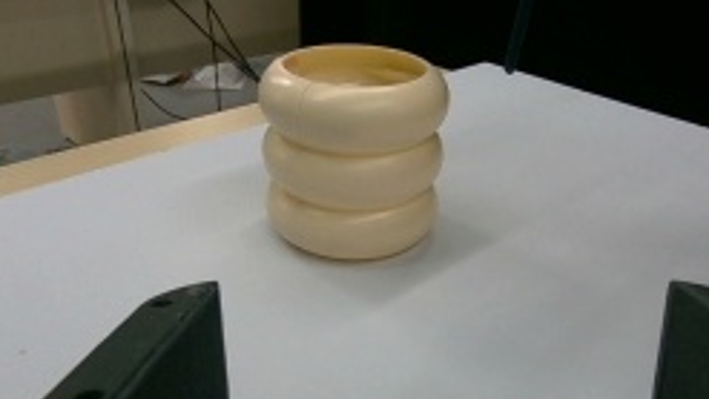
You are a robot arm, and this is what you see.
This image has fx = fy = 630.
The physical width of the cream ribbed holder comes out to 96 millimetres.
